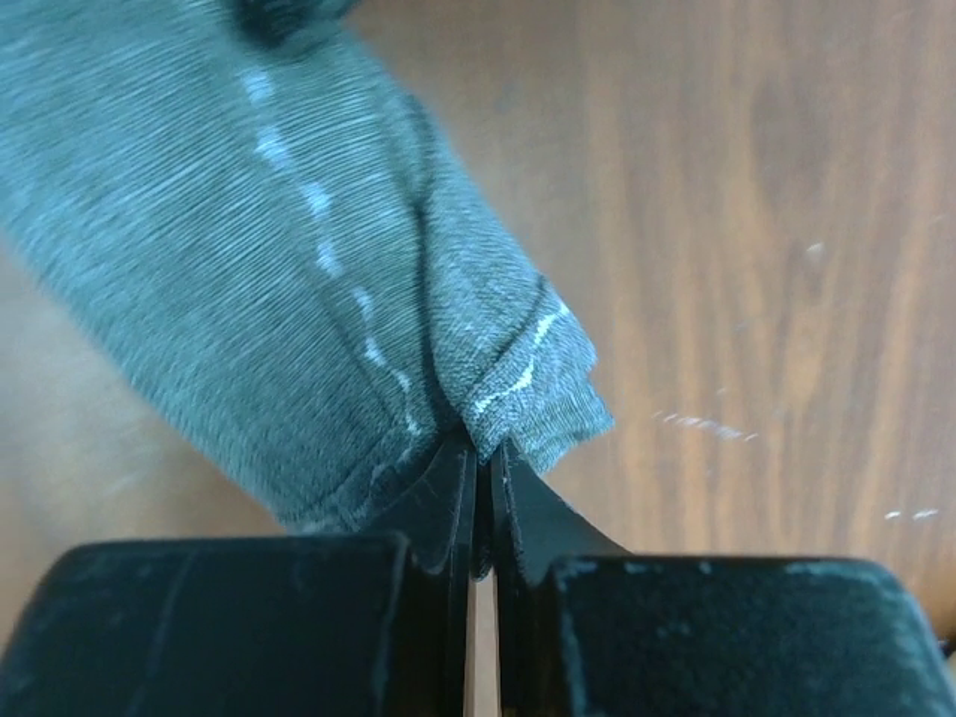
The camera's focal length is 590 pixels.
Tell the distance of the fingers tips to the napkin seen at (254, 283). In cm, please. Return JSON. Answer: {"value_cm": 6.6}
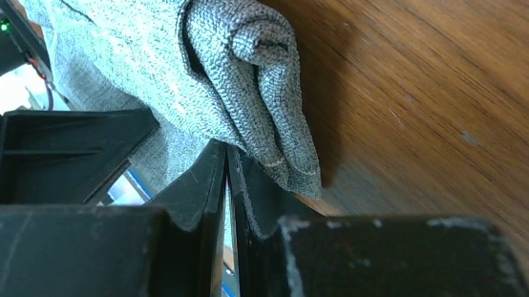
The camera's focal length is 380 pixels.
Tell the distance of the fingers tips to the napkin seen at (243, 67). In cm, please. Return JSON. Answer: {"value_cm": 6.3}
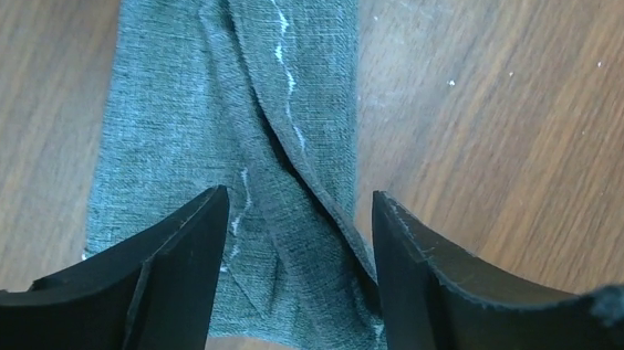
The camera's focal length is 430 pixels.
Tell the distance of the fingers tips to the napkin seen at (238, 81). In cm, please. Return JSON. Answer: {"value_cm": 5.2}
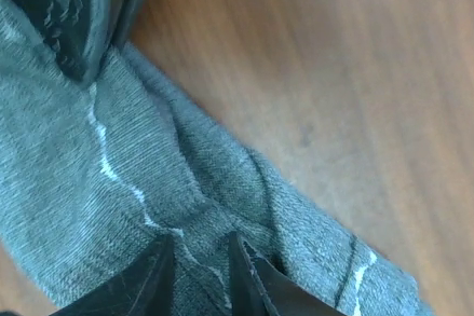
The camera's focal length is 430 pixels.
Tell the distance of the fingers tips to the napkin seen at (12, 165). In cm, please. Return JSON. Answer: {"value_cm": 6.6}
